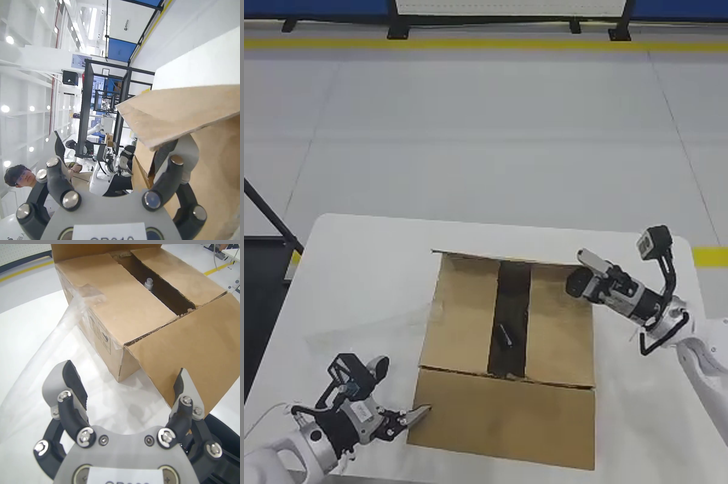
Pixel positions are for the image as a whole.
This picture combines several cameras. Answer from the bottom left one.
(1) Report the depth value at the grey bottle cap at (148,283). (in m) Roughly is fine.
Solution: approximately 0.27 metres
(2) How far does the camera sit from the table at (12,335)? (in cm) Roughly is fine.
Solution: approximately 32 centimetres
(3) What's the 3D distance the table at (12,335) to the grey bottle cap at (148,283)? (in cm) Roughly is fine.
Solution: approximately 41 centimetres
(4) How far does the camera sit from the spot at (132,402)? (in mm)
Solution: approximately 256 millimetres
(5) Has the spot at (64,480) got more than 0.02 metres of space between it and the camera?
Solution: yes
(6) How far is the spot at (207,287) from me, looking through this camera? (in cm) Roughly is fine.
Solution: approximately 22 centimetres
